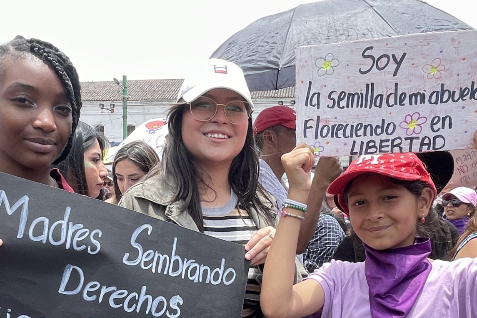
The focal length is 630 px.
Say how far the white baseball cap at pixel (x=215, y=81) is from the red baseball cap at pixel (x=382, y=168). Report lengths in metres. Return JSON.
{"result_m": 0.43}
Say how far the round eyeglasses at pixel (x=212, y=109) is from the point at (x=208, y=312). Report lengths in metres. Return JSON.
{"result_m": 0.51}
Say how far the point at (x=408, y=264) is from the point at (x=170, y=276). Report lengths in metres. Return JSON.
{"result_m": 0.51}
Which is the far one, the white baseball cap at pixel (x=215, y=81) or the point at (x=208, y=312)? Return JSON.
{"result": "white baseball cap at pixel (x=215, y=81)"}
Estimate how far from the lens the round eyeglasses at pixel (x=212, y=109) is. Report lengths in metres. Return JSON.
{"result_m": 1.47}
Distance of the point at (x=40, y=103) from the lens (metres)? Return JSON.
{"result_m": 1.13}
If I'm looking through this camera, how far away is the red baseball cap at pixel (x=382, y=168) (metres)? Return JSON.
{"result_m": 1.31}
